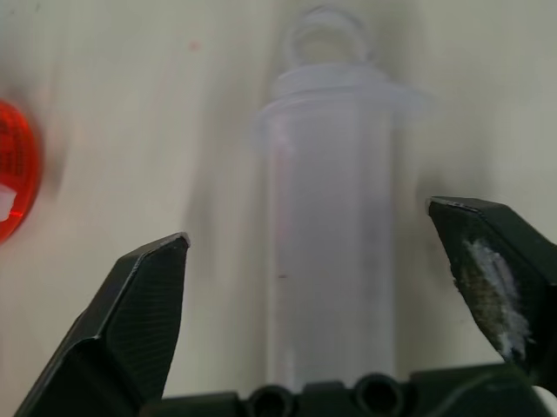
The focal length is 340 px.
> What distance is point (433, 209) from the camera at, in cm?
9.3 cm from the camera.
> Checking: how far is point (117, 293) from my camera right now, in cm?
Looks like 6.8 cm.
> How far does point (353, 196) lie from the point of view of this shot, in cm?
Roughly 9.8 cm.
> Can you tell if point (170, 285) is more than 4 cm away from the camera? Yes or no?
Yes.
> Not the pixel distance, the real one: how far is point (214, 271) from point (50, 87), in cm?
Best guess: 11.8 cm.
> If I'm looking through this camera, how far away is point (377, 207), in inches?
The camera is 3.9 in from point (377, 207).
